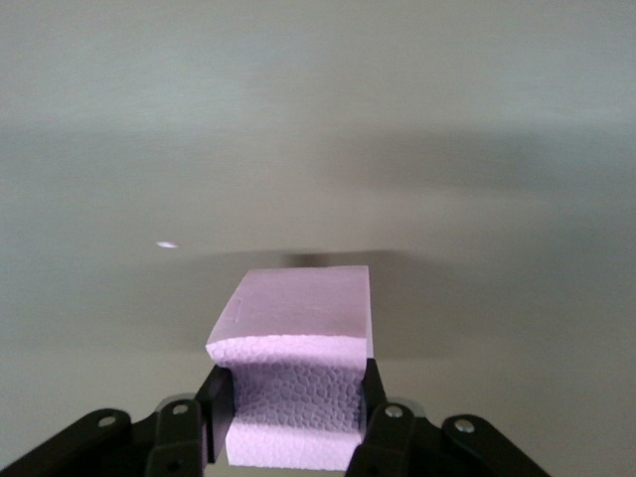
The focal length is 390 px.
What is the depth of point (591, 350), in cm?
23.6
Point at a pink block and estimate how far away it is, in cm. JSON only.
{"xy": [290, 335], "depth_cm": 13.4}
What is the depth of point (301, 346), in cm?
13.5
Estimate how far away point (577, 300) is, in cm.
22.7
